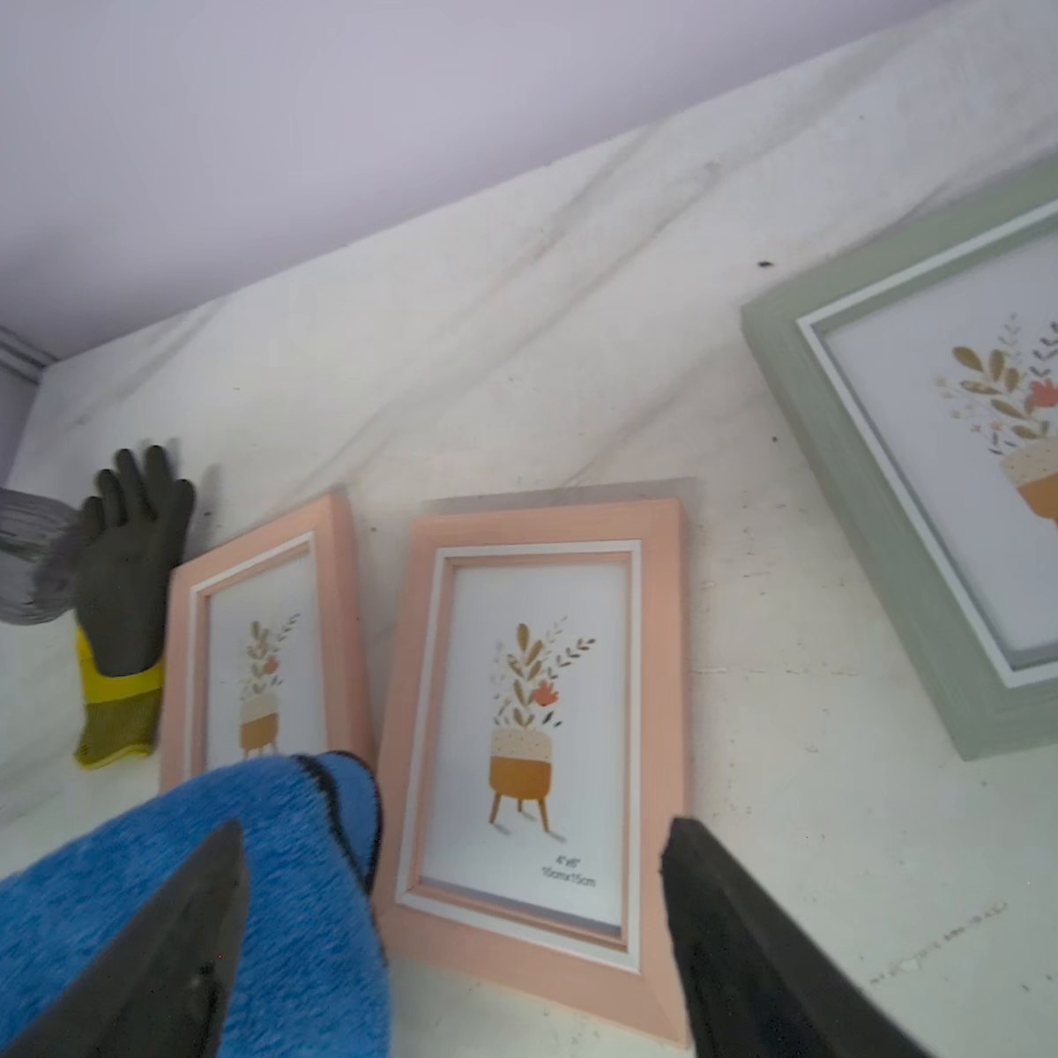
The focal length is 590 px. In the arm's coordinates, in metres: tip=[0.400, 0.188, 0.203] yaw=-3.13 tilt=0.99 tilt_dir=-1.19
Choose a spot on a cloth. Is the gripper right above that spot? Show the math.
Cloth: at (304, 900)
Spot straight below the gripper: (668, 835)
Offset right in the picture ≈ -0.078 m
Offset up in the picture ≈ -0.015 m
Picture right, in the arm's axes = (cos(yaw), sin(yaw)) = (cos(-3.13), sin(-3.13)) = (-1.000, -0.012)
Picture up, in the arm's axes = (-sin(yaw), cos(yaw)) = (0.012, -1.000)
Move = offset right × picture right + offset up × picture up = -0.078 × (-1.000, -0.012) + (-0.015) × (0.012, -1.000) = (0.078, 0.016) m
Target = tip + move = (0.400, 0.188) + (0.078, 0.016) = (0.478, 0.204) m
Length of the move = √(0.078² + 0.016²) = 0.080 m
Lined up (within 0.02 m)? 0.080 ≥ 0.02, so no
